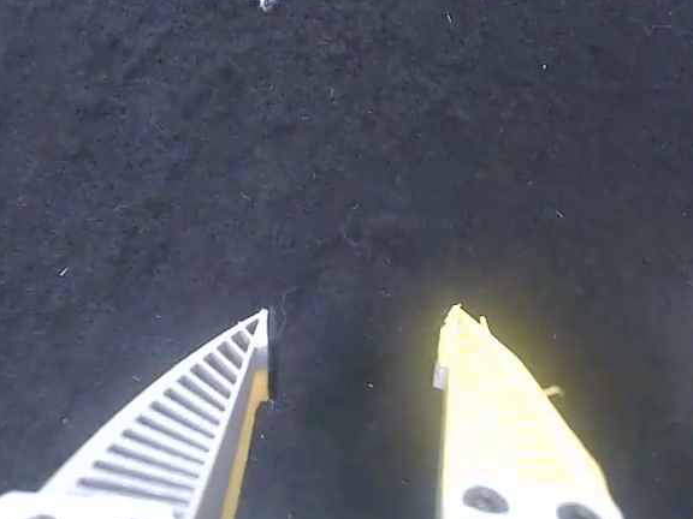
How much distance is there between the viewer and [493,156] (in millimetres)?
202

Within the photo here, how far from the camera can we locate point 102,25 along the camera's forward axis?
0.194 m

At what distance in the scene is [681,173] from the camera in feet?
0.693

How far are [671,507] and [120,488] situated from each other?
6.61 inches

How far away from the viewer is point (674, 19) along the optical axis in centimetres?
23.6

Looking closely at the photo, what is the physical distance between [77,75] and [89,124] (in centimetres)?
2.0

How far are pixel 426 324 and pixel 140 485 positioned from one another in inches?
4.51

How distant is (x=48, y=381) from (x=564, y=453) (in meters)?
0.139

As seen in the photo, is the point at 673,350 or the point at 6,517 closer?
the point at 6,517

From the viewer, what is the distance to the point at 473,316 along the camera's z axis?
182mm

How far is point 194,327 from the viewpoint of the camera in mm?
168

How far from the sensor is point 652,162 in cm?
21.1

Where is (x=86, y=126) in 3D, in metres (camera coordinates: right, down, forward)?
(-0.088, -0.045, 0.181)

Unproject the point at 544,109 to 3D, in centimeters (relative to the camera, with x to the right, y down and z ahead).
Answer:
(7.6, -5.7, 21.2)

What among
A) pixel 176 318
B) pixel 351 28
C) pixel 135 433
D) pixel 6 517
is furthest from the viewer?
pixel 351 28

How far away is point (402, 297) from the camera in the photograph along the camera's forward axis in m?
0.181

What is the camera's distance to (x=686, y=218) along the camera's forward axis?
20.5cm

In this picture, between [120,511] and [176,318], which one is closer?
[120,511]

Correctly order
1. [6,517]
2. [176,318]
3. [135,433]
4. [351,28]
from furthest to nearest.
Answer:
[351,28], [176,318], [135,433], [6,517]

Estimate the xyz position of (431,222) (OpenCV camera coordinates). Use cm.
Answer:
(2.9, -1.3, 19.0)

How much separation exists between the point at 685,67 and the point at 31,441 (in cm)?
27.2

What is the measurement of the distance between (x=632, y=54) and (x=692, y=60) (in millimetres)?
27
